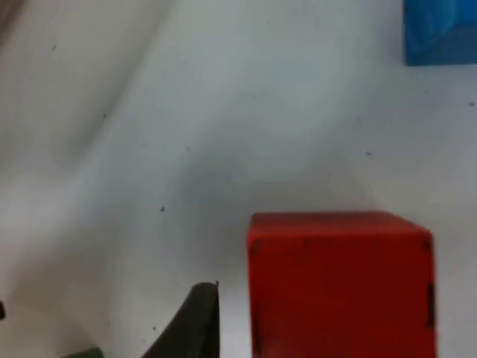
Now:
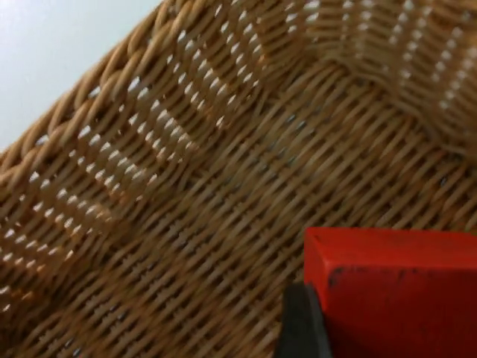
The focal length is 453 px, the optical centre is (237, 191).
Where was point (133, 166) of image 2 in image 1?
out of view
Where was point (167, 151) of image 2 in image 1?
out of view
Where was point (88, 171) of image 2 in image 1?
out of view
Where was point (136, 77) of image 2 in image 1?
out of view
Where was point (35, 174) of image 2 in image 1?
out of view
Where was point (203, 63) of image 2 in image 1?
out of view
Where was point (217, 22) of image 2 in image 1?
out of view
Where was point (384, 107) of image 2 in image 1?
out of view
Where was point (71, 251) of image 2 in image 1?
out of view
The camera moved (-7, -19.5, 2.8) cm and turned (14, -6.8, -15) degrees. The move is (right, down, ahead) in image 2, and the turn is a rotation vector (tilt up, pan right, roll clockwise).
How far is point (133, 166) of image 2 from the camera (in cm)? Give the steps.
Same point in image 1: out of view, so can't triangulate
Estimated depth ≈ 18.7 cm
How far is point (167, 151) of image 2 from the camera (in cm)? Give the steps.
Same point in image 1: out of view, so can't triangulate
Estimated depth ≈ 19.1 cm
